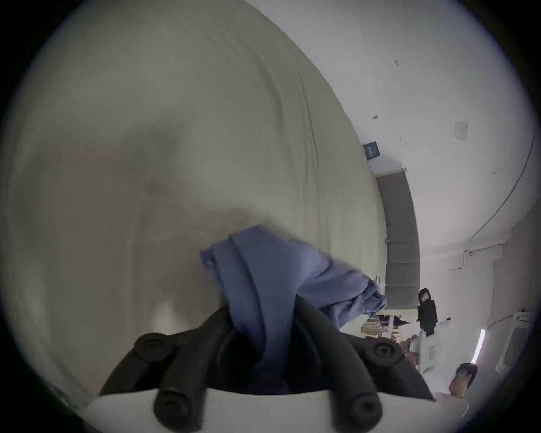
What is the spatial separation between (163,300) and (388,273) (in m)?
1.26

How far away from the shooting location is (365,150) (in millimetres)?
1105

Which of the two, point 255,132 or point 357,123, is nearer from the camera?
point 255,132

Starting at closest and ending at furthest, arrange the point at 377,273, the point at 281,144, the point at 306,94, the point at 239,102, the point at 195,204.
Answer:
the point at 195,204, the point at 239,102, the point at 281,144, the point at 306,94, the point at 377,273

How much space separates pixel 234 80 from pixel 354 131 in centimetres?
106.3

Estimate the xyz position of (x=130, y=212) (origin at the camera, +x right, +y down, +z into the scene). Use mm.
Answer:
(-89, -3, 76)

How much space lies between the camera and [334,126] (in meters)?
0.43

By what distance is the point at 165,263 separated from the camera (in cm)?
8.7

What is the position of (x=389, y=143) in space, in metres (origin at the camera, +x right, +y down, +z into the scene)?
(0.942, -0.591, 0.954)

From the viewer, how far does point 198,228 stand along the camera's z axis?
0.355 feet

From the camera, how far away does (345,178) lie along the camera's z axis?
39.0cm

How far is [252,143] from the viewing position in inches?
6.22

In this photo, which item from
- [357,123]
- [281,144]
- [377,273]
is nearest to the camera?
[281,144]

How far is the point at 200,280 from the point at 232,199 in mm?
71

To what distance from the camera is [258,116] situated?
0.17m

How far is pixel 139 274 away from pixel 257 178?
0.434ft

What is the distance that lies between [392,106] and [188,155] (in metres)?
1.23

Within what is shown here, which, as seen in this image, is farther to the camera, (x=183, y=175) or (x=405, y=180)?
(x=405, y=180)

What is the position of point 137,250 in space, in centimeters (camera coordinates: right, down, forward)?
(-8.3, 2.1, 7.5)

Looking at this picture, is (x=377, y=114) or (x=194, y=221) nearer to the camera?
(x=194, y=221)

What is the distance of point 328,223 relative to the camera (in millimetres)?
262

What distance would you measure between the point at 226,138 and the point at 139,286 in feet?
0.46

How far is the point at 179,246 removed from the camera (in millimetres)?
96
